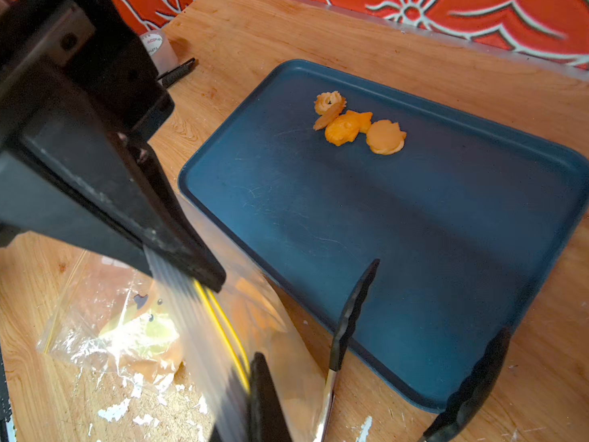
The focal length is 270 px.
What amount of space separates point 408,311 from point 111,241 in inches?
10.05

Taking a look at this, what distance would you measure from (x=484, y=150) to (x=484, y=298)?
152 millimetres

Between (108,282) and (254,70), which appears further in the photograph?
(254,70)

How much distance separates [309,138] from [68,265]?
385 millimetres

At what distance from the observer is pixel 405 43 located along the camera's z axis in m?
0.419

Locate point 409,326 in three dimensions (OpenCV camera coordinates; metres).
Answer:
(0.099, 0.088, 0.264)

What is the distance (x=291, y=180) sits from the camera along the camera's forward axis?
34.4 centimetres

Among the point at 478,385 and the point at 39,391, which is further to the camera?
the point at 39,391

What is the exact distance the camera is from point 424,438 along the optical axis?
212 mm

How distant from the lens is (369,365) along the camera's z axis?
9.67 inches

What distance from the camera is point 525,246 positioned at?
28.0 cm

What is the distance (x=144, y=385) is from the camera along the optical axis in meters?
0.269

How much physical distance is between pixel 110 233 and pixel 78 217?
0.036 ft

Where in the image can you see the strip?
[227,334]

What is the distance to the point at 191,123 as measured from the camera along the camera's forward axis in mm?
424

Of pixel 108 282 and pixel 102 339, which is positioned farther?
pixel 108 282

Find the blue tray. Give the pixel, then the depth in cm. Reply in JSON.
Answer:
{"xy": [415, 238], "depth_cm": 29.5}

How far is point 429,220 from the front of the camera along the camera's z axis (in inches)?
11.87

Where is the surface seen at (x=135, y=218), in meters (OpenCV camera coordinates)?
(-0.056, -0.001, 0.086)
